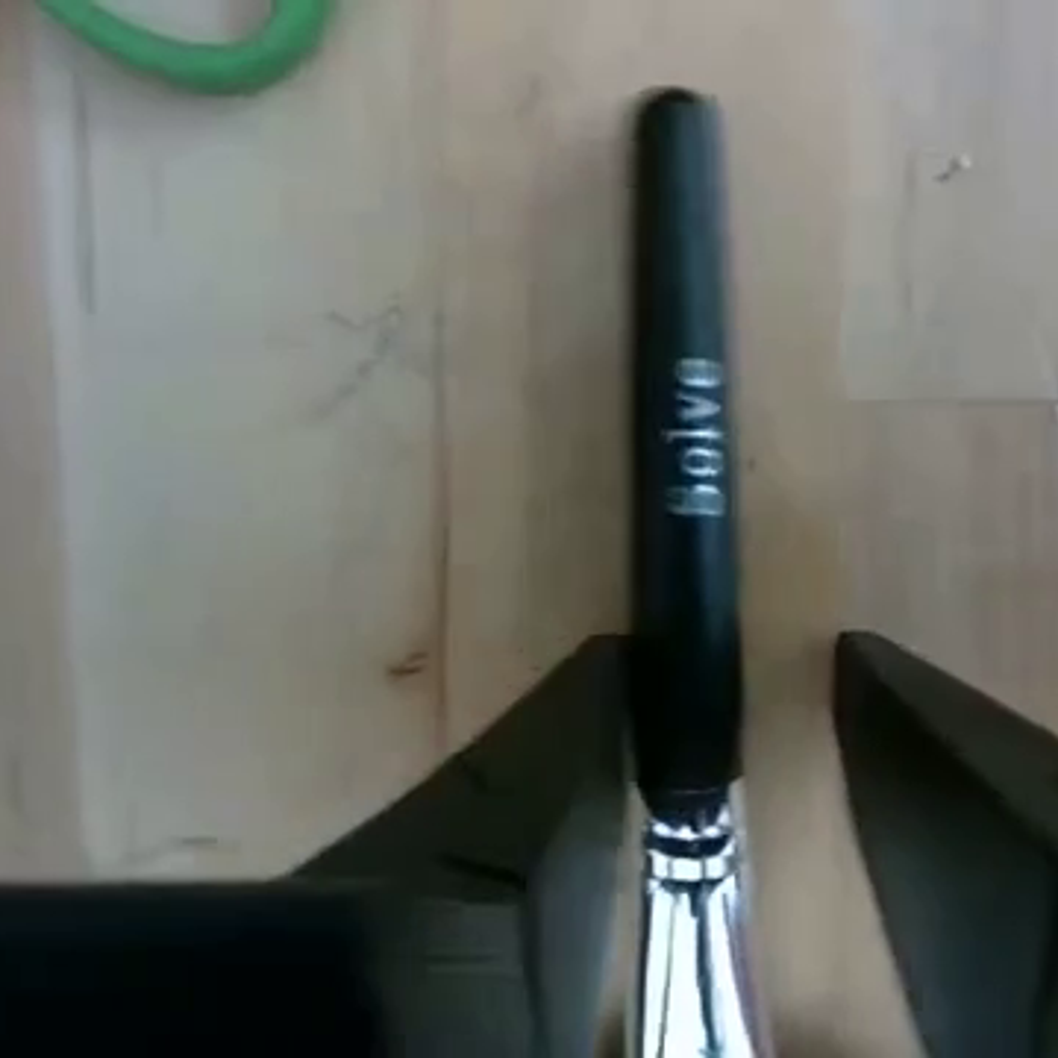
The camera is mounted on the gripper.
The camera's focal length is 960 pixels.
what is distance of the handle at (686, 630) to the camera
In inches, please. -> 3.8 in
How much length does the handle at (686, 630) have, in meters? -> 0.074 m
